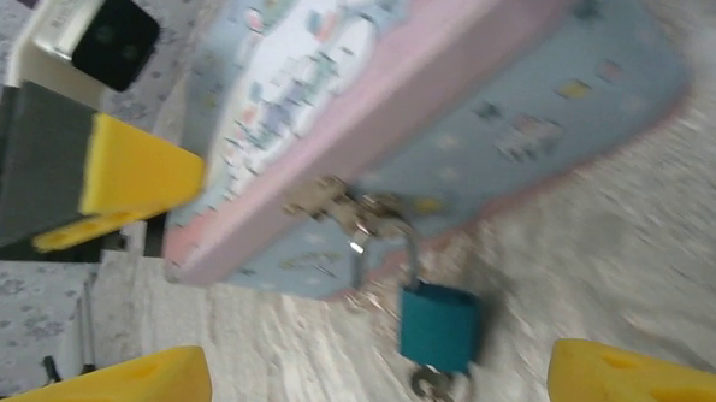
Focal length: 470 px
Q1. Quick check: fingertips to the small silvery key at pixel [442, 385], along the approach axis, how far? In inches, please.
A1. 1.6 inches

Q2. How far ahead of the fingertips, along the gripper's axis, is the tiny teal padlock at pixel [438, 325]? In inches, please.
A2. 1.6 inches

Q3. The light-blue cartoon tin box at pixel [468, 54], relative to the gripper: left side or right side?
A3. right

Q4. Looking at this photo, what's the depth of the light-blue cartoon tin box at pixel [468, 54]? In inches, please.
A4. 3.7 inches

Q5. Need the vertical delta between the gripper's pointing axis and the light-blue cartoon tin box at pixel [468, 54] in end-effector coordinates. In inches, please.
A5. up by 2.2 inches

